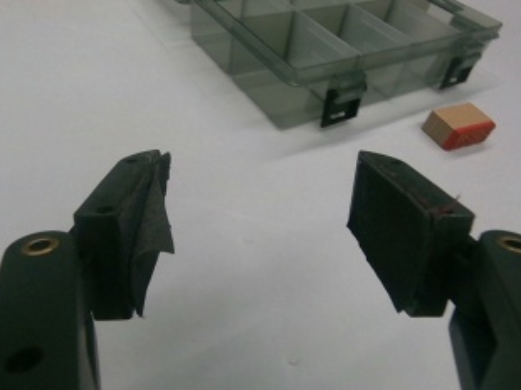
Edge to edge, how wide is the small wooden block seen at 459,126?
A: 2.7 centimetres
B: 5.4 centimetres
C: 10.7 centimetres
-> A
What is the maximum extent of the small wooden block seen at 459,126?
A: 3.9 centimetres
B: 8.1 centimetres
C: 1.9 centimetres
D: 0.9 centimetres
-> A
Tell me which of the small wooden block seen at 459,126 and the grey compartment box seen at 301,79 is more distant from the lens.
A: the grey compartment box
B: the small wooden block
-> B
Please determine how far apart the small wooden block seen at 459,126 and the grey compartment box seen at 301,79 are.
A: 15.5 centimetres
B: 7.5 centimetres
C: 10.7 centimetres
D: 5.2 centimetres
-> C
